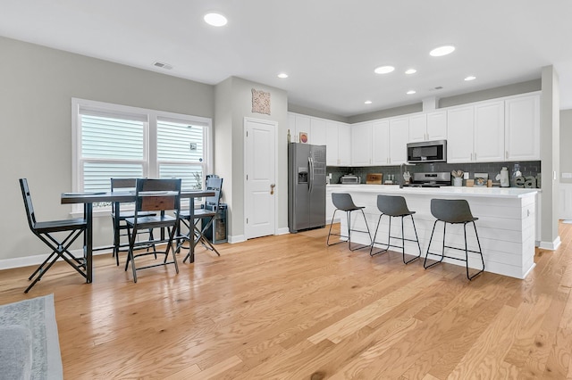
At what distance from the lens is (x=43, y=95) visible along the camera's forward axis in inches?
141

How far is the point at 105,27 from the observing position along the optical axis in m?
3.10

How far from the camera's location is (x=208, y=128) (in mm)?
5066

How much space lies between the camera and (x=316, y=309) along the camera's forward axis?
2.33 meters

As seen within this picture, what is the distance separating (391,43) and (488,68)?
1.90 meters

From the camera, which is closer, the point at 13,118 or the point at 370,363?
the point at 370,363

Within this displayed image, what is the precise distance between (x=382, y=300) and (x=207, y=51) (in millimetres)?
3513

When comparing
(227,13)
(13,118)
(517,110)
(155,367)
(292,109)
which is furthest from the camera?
(292,109)

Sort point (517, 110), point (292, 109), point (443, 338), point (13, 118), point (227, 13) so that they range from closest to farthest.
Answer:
point (443, 338)
point (227, 13)
point (13, 118)
point (517, 110)
point (292, 109)

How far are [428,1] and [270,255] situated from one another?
3.32m

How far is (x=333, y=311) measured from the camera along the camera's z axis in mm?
2291

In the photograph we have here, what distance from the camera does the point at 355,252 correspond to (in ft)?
13.3

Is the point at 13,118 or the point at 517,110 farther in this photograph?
the point at 517,110

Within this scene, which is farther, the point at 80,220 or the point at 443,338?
the point at 80,220

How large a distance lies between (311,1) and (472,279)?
316 cm

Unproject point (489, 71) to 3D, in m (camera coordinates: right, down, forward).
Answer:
(3.13, -1.82, 4.45)

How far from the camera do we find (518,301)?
2.47m

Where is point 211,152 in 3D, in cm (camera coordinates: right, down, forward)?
(-132, -65, 510)

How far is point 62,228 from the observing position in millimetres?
2832

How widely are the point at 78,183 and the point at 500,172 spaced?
6717 mm

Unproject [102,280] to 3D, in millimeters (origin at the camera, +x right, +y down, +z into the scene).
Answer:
(-1919, 948, 3021)

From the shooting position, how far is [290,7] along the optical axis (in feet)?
9.00

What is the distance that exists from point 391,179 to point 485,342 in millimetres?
5305
